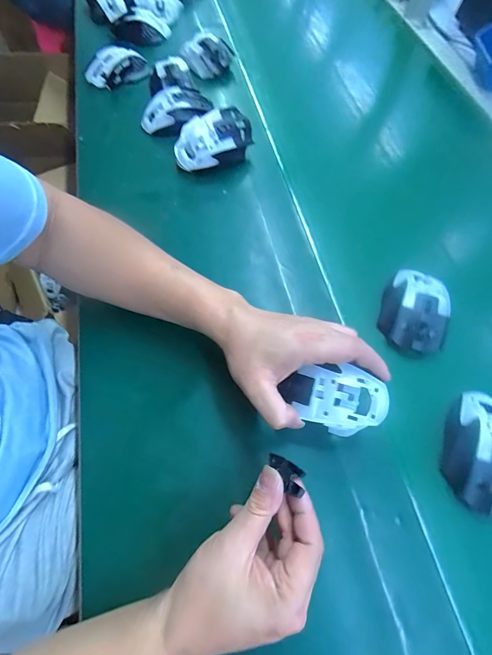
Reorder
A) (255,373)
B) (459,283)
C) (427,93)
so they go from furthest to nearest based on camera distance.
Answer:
(459,283), (427,93), (255,373)

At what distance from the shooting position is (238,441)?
13.07 inches

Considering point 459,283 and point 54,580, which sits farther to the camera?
point 459,283

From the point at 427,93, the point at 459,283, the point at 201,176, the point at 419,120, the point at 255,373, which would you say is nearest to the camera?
the point at 255,373

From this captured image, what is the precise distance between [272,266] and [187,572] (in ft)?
1.076

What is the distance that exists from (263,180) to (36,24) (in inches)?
59.67

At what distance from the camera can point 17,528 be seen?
1.144 feet

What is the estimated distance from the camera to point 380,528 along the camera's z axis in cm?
30.9

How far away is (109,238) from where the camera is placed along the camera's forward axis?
1.137 feet

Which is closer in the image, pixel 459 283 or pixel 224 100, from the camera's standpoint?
pixel 224 100

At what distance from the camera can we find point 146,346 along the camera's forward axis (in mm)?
370

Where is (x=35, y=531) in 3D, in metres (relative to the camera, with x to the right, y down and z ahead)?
(-0.215, 0.210, 0.349)

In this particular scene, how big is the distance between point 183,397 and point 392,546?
236 mm

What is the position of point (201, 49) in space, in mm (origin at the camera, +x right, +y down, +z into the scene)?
(-82, -511, 625)

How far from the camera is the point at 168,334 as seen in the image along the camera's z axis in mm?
370

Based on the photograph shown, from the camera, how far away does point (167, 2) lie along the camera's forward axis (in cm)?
73.5

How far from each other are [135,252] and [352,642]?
1.283ft

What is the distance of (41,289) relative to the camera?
991mm

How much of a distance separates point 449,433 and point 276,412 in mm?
195

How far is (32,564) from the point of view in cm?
33.3

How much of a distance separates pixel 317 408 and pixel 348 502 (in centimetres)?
9.7

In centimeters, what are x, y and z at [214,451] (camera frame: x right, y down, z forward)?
(-3.0, 11.9, 32.6)

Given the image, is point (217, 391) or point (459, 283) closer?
point (217, 391)
